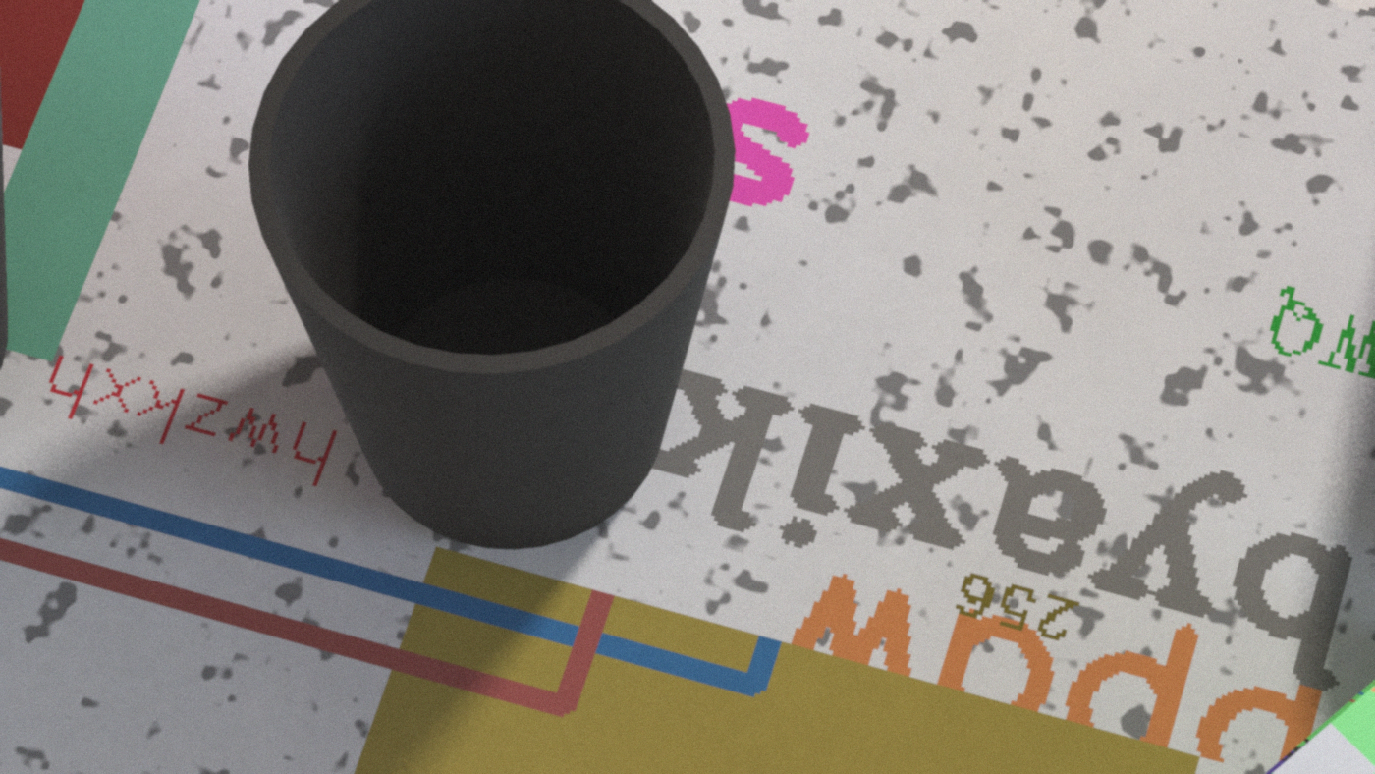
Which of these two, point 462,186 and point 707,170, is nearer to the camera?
point 707,170

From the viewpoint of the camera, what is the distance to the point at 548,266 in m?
0.77

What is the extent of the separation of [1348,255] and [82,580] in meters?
0.21

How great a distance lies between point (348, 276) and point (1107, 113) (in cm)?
13.4

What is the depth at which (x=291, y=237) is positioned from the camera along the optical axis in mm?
702

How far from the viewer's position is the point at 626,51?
71.3cm

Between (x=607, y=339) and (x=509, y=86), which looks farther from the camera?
(x=509, y=86)

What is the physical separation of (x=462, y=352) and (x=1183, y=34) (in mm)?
134

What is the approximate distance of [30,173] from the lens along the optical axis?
30.90 inches

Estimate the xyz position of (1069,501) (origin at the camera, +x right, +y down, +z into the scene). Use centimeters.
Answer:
(6.0, 1.8, 75.7)

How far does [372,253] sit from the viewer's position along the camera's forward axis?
0.75 m

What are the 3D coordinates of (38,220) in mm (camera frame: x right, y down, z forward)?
(-106, -27, 781)

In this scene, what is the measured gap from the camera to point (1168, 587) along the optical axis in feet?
2.46

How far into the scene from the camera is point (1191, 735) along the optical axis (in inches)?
29.08

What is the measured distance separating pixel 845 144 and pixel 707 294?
0.04m

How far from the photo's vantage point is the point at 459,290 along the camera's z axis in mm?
770
